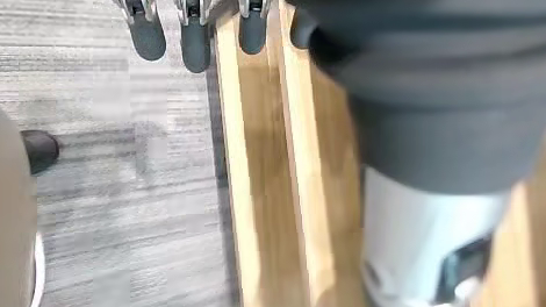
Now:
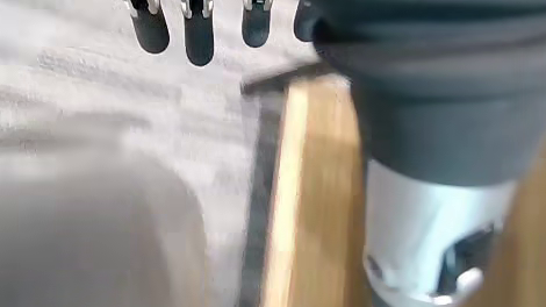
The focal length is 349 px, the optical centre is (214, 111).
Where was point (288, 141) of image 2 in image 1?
[226, 71]
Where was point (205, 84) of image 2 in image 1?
hidden
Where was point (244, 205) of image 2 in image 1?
[209, 137]
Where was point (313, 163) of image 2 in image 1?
[252, 85]
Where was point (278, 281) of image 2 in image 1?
[242, 190]
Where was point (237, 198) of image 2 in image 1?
[201, 132]
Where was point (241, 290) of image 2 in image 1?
[222, 207]
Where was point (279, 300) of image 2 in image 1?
[246, 204]
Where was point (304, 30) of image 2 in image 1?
on the gripper
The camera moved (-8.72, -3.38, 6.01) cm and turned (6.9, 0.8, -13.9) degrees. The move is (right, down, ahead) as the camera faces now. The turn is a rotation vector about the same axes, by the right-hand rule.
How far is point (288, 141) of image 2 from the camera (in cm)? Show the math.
Same point in image 1: (226, 71)
Lens distortion: small
Without the rotation = (226, 71) rotated by (-6.9, -0.8, 13.9) degrees = (225, 116)
Parallax in x = 225 - 288 = -63 px
Pixels from centre = 225 - 214 = 11 px
Depth = (focal length * move right - pixels from centre * move ahead) / parallax = (349 * (-8.72) - 11 * 6.01) / (-63) = (-3043.28 - 66.11) / (-63) = -3109.39 / (-63) = 49.4 cm
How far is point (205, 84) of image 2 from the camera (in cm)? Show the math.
Same point in image 1: hidden, so can't triangulate
Estimated depth ≈ 55.6 cm
